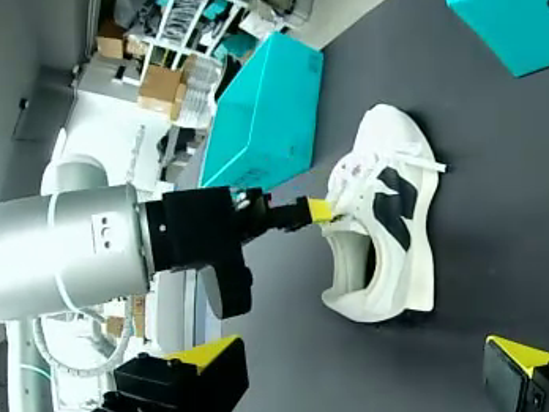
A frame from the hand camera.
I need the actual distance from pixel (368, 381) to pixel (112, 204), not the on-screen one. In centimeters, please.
38.8 centimeters
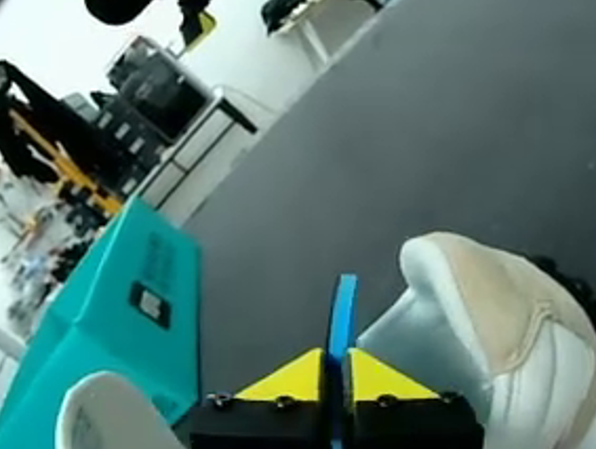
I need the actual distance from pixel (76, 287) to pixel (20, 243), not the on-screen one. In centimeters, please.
293.6 centimeters
